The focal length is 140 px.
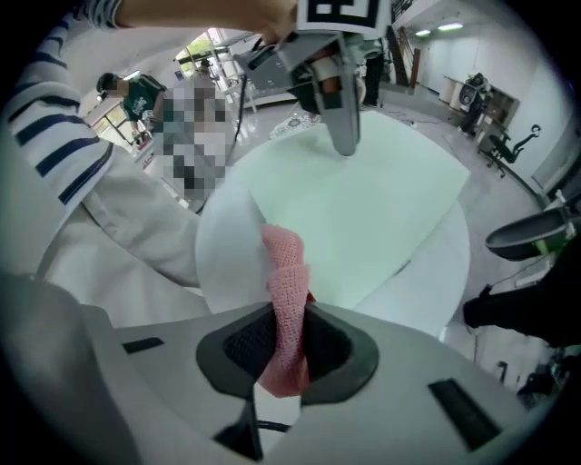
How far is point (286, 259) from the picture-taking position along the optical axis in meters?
0.106

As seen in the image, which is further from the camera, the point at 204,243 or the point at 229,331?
the point at 204,243

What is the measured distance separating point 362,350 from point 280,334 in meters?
0.060

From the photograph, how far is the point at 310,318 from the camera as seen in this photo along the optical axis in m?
0.085

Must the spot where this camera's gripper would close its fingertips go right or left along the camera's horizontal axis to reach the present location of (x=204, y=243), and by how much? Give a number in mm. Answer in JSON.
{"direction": "left", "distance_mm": 130}

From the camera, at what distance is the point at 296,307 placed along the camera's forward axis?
8.7cm

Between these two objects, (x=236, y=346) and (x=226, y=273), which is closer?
(x=236, y=346)

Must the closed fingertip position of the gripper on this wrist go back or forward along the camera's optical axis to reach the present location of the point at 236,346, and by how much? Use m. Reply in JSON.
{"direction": "back", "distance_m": 0.054}

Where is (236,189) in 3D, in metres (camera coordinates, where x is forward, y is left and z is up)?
(0.236, 0.099, 0.081)

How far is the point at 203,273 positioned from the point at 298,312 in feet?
0.522

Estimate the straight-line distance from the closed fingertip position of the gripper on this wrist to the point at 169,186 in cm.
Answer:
228.5

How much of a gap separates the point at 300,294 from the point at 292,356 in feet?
0.153

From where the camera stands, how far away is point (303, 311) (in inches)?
3.51

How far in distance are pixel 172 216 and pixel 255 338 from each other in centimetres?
26.6

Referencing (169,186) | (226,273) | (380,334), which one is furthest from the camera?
(169,186)

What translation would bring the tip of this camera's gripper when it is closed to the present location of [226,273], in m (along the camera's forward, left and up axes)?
(0.064, 0.078, -0.001)

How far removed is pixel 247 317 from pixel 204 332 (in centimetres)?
2.6

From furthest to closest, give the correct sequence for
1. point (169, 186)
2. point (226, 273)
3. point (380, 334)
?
point (169, 186)
point (226, 273)
point (380, 334)

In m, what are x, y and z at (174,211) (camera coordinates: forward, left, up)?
(0.218, 0.223, 0.043)

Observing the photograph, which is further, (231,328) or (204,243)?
(204,243)

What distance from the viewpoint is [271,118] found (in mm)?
2016

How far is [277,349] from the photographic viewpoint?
0.268 ft

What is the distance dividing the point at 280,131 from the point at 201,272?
0.867m

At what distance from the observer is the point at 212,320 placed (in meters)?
0.061

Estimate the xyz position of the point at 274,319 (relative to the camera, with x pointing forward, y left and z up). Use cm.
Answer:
(8.8, 1.1, -6.1)

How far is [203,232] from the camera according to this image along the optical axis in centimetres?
21.1

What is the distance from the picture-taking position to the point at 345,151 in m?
0.136
